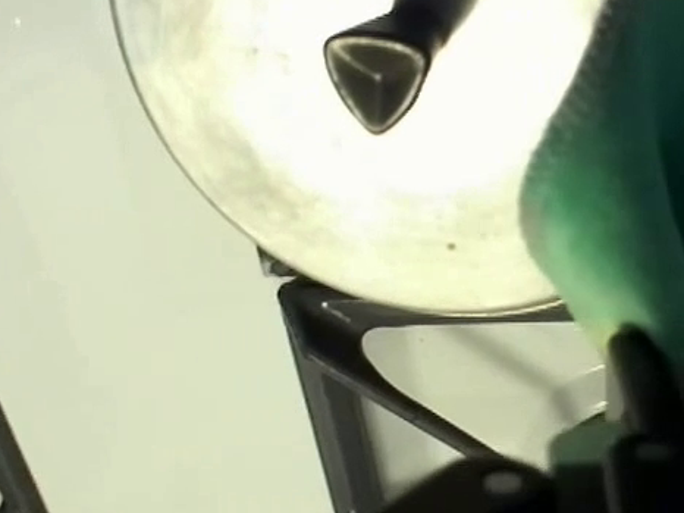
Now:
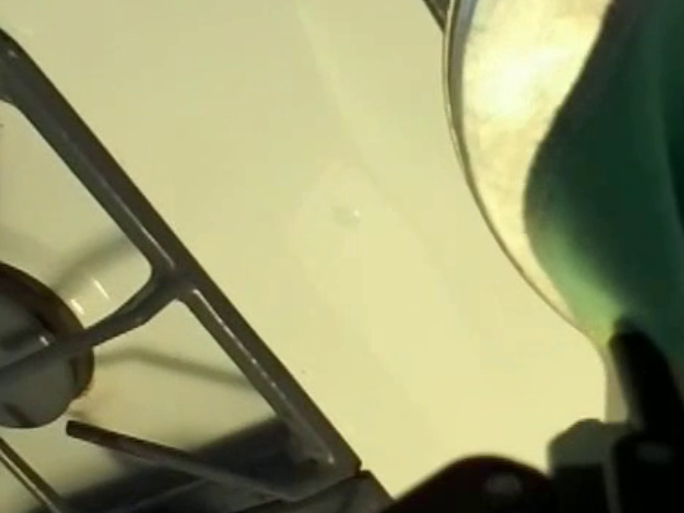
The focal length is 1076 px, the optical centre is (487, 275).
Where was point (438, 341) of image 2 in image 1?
[64, 185]
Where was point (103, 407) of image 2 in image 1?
out of view
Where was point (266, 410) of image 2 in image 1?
out of view
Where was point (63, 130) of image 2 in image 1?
out of view
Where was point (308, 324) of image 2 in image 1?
out of view
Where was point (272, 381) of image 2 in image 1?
out of view
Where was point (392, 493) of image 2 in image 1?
out of view
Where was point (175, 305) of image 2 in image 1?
out of view
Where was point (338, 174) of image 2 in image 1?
out of view
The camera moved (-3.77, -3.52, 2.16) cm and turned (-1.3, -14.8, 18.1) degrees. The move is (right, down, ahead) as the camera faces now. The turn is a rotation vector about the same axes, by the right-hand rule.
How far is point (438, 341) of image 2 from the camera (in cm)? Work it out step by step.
Match in image 1: (64, 185)
Lens distortion: small
Without the rotation = (64, 185) rotated by (1.3, 14.8, -18.1) degrees = (347, 253)
Shift in x = 347 - 438 = -91 px
Pixels from centre = 347 - 487 = -140 px
Depth = (focal length * move right - pixels from centre * move ahead) / shift = (1076 * (-3.77) - (-140) * 2.16) / (-91) = (-4056.52 - (-302.4)) / (-91) = -3754.12 / (-91) = 41.3 cm
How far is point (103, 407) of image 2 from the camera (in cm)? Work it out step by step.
Match in image 1: out of view, so can't triangulate
Depth ~ 48.5 cm
